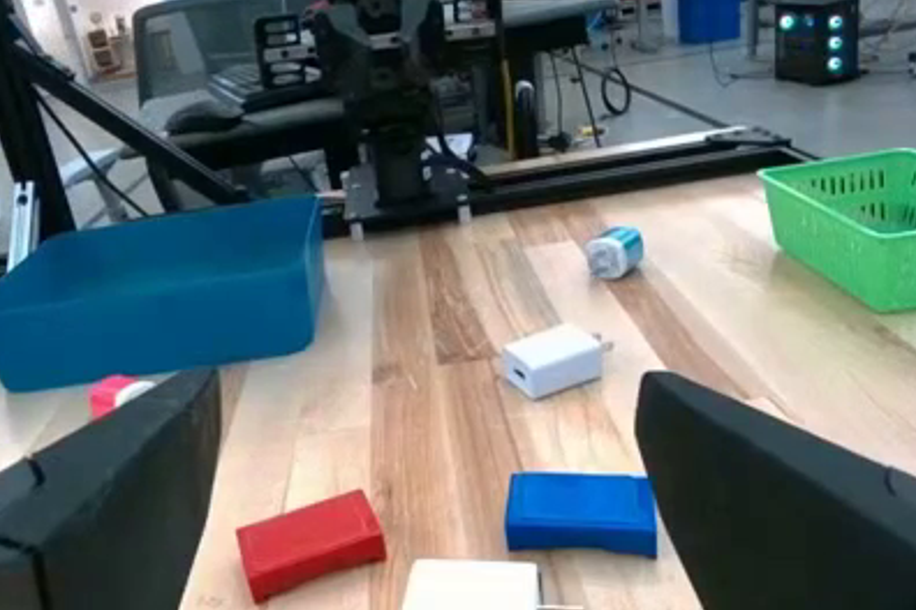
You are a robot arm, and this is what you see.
3D distance between the white plug block at 553,359 and the red block at 318,541 ... 177 mm
the red block at 318,541 long side ... 61 mm
the white plug block at 553,359 or the red block at 318,541 in front ... The red block
